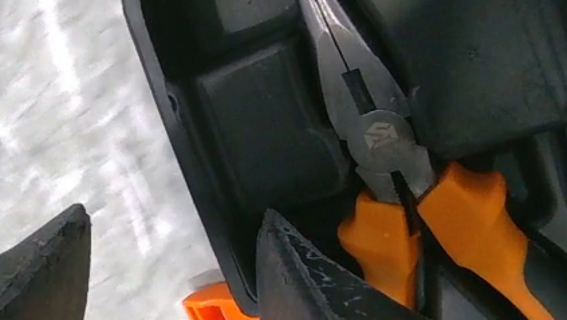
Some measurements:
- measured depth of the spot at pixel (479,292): 14.7 cm
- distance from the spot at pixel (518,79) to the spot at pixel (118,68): 11.0 cm
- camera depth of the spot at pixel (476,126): 13.6 cm
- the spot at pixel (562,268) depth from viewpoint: 14.5 cm
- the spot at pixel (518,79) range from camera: 13.1 cm
